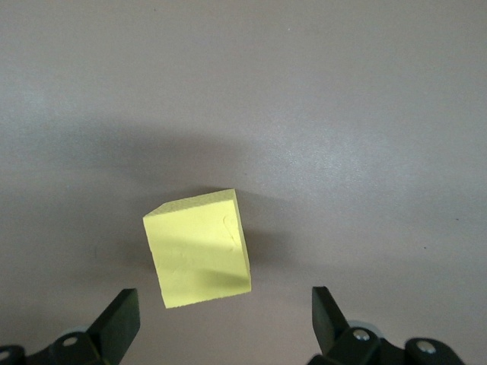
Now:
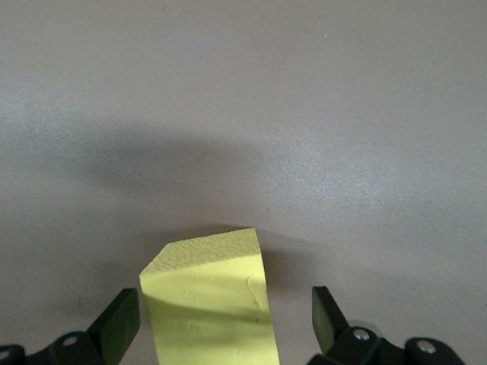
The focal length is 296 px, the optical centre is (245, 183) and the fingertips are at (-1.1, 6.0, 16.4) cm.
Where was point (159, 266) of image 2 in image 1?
[157, 212]
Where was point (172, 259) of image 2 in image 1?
[167, 208]
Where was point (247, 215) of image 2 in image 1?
[228, 178]
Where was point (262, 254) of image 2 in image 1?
[242, 210]
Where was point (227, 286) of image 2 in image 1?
[208, 223]
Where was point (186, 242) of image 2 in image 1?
[179, 200]
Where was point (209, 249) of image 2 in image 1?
[196, 202]
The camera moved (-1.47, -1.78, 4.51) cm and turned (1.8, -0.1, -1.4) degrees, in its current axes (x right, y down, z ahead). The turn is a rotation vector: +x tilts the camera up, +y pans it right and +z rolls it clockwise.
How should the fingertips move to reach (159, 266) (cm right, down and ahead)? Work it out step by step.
Match in image 1: (157, 212)
Lens distortion: small
With the camera's turn undone = (157, 212) rotated by (-1.8, 0.1, 1.4) degrees = (156, 219)
Shift in y = 219 - 266 = -47 px
Pixels from centre = 219 - 183 = 36 px
Depth = (focal length × move down - pixels from centre × move ahead) / shift = (296 × (-1.78) - 36 × 4.51) / (-47) = (-526.88 - 162.36) / (-47) = -689.24 / (-47) = 14.7 cm
Right of the camera = (x - centre x) × depth / focal length = (159 - 245) × 14.7 / 296 = -4.3 cm
Down from the camera = (y - centre y) × depth / focal length = (266 - 183) × 14.7 / 296 = 4.1 cm
Offset = (right, down, depth) - fingertips = (-4.3, 4.1, 14.7) - (-1.1, 6.0, 16.4) = (-3.2, -1.9, -1.7) cm
Between the fingers? no
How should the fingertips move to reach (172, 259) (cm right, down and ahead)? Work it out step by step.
Match in image 1: (167, 208)
Lens distortion: small
With the camera's turn undone = (167, 208) rotated by (-1.8, 0.1, 1.4) degrees = (167, 215)
Shift in y = 215 - 259 = -44 px
Pixels from centre = 215 - 183 = 32 px
Depth = (focal length × move down - pixels from centre × move ahead) / shift = (296 × (-1.78) - 32 × 4.51) / (-44) = (-526.88 - 144.32) / (-44) = -671.2 / (-44) = 15.3 cm
Right of the camera = (x - centre x) × depth / focal length = (172 - 245) × 15.3 / 296 = -3.8 cm
Down from the camera = (y - centre y) × depth / focal length = (259 - 183) × 15.3 / 296 = 3.9 cm
Offset = (right, down, depth) - fingertips = (-3.8, 3.9, 15.3) - (-1.1, 6.0, 16.4) = (-2.7, -2.1, -1.1) cm
Between the fingers? no
